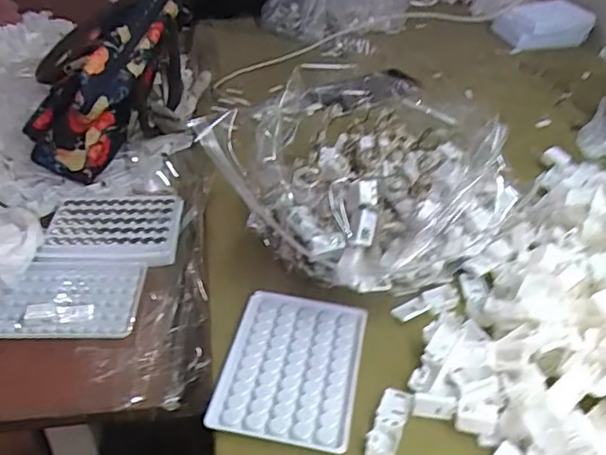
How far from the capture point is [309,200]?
0.470 metres

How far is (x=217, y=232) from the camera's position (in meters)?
0.533

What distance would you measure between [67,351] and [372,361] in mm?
255

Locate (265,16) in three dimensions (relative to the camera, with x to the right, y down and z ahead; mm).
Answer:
(-60, -337, 945)

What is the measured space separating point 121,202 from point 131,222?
3.7 centimetres

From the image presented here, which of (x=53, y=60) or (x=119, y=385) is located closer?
(x=119, y=385)

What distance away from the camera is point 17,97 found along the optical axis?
64.8 cm

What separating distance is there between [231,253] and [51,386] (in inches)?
6.89

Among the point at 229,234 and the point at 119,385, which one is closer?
the point at 119,385

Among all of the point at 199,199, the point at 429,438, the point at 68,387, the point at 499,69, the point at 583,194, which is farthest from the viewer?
the point at 499,69

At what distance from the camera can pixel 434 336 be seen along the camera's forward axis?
0.435 m

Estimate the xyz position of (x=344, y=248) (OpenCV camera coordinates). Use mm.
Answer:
(31, 15, 441)

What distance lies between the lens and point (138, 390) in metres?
0.459

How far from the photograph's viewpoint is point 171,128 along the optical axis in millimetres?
713

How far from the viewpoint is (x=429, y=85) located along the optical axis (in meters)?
0.810

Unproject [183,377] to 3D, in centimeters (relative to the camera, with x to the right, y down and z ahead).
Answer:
(-9.6, 12.0, 47.4)

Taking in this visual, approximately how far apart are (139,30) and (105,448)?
1.594ft

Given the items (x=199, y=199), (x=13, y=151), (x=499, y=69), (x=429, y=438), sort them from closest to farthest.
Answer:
(x=429, y=438)
(x=199, y=199)
(x=13, y=151)
(x=499, y=69)

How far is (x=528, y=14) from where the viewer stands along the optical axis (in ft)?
3.033

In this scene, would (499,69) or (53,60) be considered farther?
(499,69)

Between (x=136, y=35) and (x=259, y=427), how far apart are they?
0.434 meters

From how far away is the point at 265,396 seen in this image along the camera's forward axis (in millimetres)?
408

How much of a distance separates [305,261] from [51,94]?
0.382 meters
